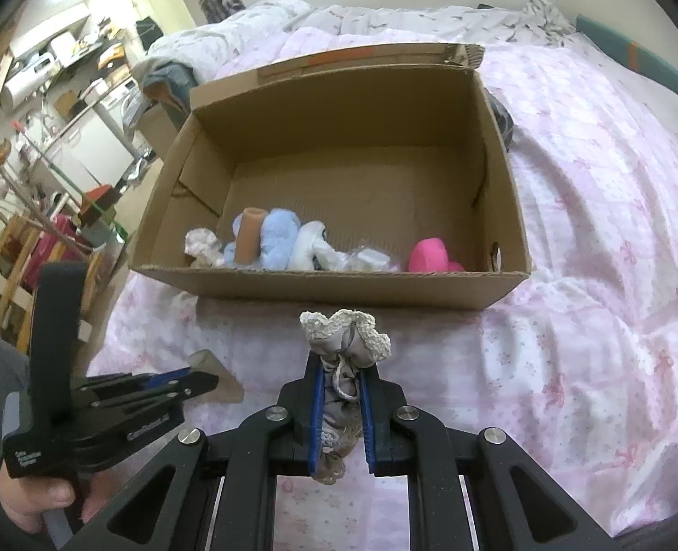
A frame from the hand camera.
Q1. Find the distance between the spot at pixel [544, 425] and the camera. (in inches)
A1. 5.2 in

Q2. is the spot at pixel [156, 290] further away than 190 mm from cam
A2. yes

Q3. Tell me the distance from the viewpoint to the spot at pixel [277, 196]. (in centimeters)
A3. 29.6 cm

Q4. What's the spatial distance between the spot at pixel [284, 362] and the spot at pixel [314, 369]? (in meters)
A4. 0.118 m

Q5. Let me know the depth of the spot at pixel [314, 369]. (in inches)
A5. 4.0 in

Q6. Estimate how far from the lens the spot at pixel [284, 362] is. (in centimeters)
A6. 20.9 cm

